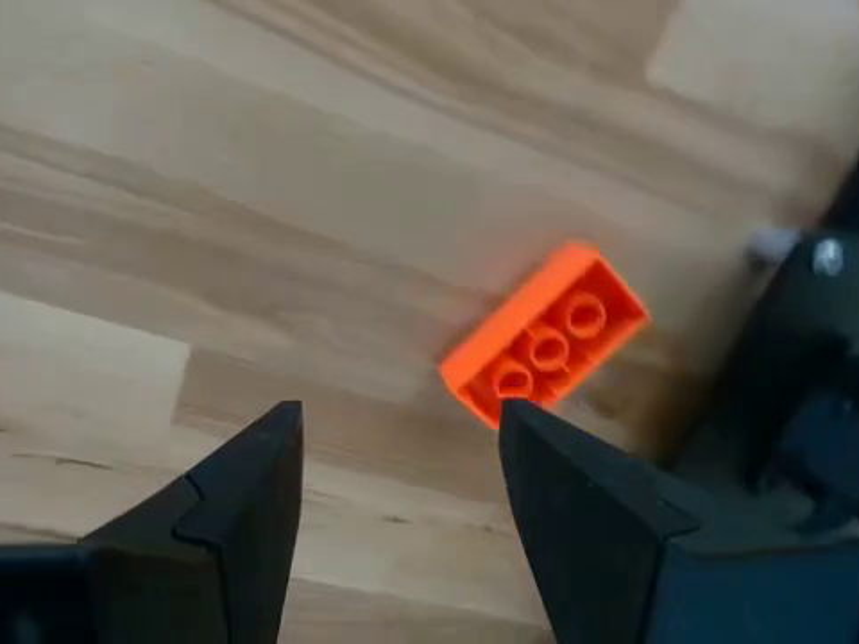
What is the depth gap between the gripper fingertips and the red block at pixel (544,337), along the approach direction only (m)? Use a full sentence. The approach-axis offset between the TCP and the red block at pixel (544,337) is 0.080 m.
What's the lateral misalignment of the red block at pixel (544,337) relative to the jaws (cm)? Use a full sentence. Measured sideways from the fingers, the position of the red block at pixel (544,337) is 5.3 cm right.
